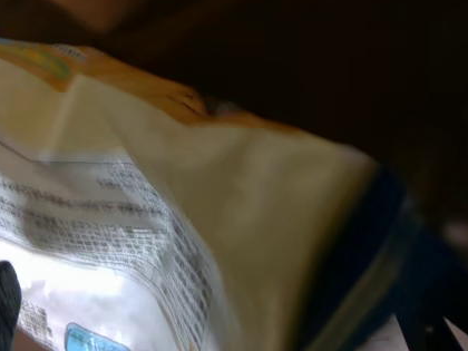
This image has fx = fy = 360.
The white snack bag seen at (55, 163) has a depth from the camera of 3.6 in.
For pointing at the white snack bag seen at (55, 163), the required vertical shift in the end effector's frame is up.
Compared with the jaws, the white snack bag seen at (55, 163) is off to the left.
